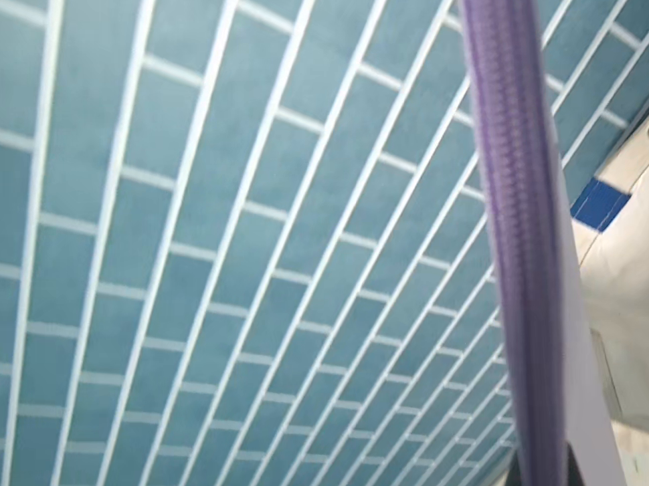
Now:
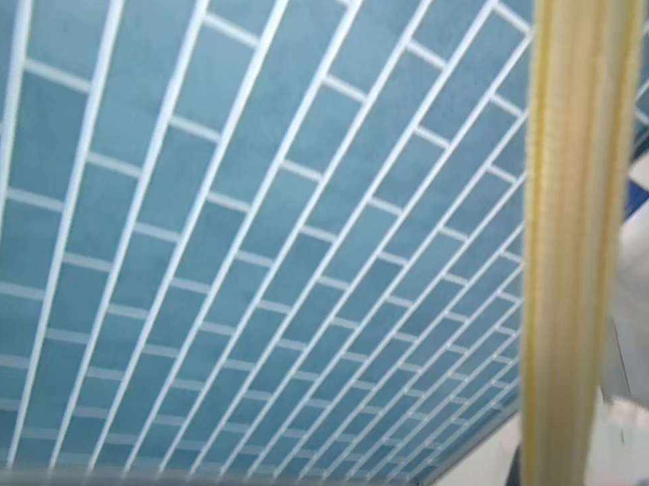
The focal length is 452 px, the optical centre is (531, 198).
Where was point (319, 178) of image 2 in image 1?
[285, 217]
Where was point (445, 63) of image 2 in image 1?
[401, 84]
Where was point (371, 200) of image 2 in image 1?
[343, 235]
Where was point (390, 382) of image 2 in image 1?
[389, 428]
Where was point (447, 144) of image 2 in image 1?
[415, 168]
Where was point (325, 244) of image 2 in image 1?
[300, 286]
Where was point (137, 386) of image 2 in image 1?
[121, 457]
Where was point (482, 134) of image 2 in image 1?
[450, 153]
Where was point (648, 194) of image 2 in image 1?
[626, 197]
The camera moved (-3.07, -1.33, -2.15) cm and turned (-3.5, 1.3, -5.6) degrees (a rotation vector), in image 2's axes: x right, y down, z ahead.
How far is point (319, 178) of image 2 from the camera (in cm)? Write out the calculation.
Match in image 1: (285, 217)
Lens distortion: small
Without the rotation = (285, 217) rotated by (3.5, -1.3, 5.6) degrees = (272, 165)
Disparity in x = 272 - 319 = -47 px
Pixels from centre = 272 - 531 = -259 px
Depth = (focal length * move right - pixels from centre * move ahead) / disparity = (452 * (-3.07) - (-259) * (-2.15)) / (-47) = (-1387.64 - 556.85) / (-47) = -1944.49 / (-47) = 41.4 cm
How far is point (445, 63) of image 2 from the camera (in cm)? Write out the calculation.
Match in image 1: (401, 84)
Lens distortion: small, but non-square pixels can throw off triangulation
Depth by eye ≈ 37.2 cm
